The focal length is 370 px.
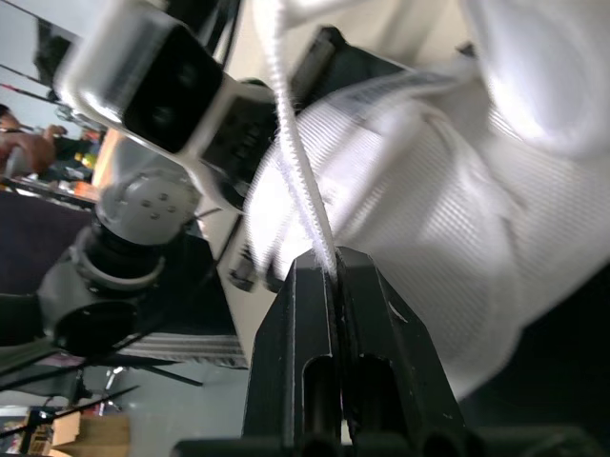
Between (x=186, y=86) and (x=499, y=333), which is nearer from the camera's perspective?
(x=499, y=333)

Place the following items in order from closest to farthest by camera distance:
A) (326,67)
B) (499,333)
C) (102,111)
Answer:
(499,333) → (102,111) → (326,67)

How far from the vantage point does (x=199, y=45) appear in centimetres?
13.2

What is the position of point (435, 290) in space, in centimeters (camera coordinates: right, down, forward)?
(3.3, 1.5, 9.5)

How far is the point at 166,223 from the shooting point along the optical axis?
24.7 cm

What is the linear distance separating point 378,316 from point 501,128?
6.6 centimetres

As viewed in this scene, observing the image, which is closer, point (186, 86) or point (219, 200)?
point (186, 86)

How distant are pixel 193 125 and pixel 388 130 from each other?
8.5cm

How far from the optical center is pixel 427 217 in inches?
3.85

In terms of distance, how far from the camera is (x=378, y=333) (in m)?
0.063

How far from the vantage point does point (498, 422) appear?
0.104m

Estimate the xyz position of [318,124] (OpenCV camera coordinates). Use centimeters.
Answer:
(0.3, -3.4, 11.8)

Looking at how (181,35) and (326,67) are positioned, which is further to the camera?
(326,67)

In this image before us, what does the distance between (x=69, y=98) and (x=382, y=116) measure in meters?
0.102

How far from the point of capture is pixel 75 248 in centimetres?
25.3

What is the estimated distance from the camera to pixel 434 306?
0.094 meters

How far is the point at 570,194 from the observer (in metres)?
0.090

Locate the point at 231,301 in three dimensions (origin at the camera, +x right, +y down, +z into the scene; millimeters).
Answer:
(-59, 54, 285)

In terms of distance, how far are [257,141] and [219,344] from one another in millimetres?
543

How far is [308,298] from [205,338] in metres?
0.602

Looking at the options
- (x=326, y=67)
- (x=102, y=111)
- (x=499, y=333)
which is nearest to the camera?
(x=499, y=333)

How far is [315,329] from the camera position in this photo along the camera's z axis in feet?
0.209

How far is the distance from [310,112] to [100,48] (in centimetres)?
7.0
